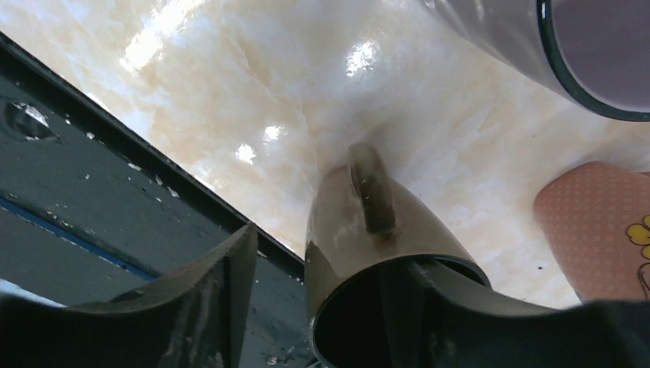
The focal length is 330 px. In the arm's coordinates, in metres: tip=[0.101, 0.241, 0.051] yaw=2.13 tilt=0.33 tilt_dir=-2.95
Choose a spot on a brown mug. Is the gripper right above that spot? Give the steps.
Brown mug: pixel (360, 222)
Spot straight below the gripper: (316, 231)
Offset right in the picture ≈ 0.016 m
Offset up in the picture ≈ 0.015 m
Picture right, in the arm's axes = (cos(yaw), sin(yaw)) = (cos(2.13), sin(2.13)) = (-0.531, 0.848)
Picture up, in the arm's axes = (-sin(yaw), cos(yaw)) = (-0.848, -0.531)
Move = offset right × picture right + offset up × picture up = 0.016 × (-0.531, 0.848) + 0.015 × (-0.848, -0.531) = (-0.021, 0.006) m
Target = tip + move = (0.101, 0.241) + (-0.021, 0.006) = (0.080, 0.247) m
Distance to move = √((-0.021)² + 0.006²) = 0.022 m
Lined up (within 0.02 m)? 0.022 ≥ 0.02, so no
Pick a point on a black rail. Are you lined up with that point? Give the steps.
Black rail: pixel (76, 192)
Spot straight below the gripper: (316, 231)
Offset right in the picture ≈ -0.118 m
Offset up in the picture ≈ 0.004 m
Picture right, in the arm's axes = (cos(yaw), sin(yaw)) = (cos(2.13), sin(2.13)) = (-0.531, 0.848)
Picture up, in the arm's axes = (-sin(yaw), cos(yaw)) = (-0.848, -0.531)
Move = offset right × picture right + offset up × picture up = -0.118 × (-0.531, 0.848) + 0.004 × (-0.848, -0.531) = (0.059, -0.102) m
Target = tip + move = (0.101, 0.241) + (0.059, -0.102) = (0.160, 0.139) m
Distance to move = √(0.059² + (-0.102)²) = 0.118 m
Lined up (within 0.02 m)? 0.118 ≥ 0.02, so no
